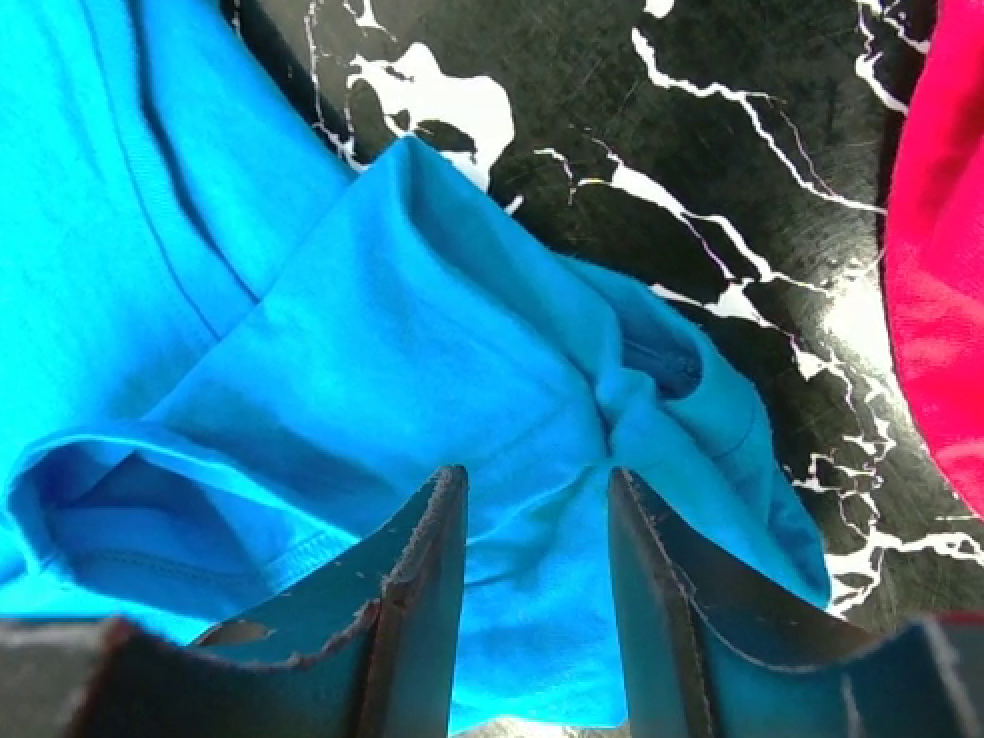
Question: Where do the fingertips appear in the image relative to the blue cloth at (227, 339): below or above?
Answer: In the image, the fingertips are below the blue cloth at (227, 339).

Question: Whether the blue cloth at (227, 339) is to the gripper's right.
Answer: no

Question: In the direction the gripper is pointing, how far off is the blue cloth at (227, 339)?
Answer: Ignoring sideways offset, the blue cloth at (227, 339) is ahead of the fingertips along the tool axis by 5.3cm.

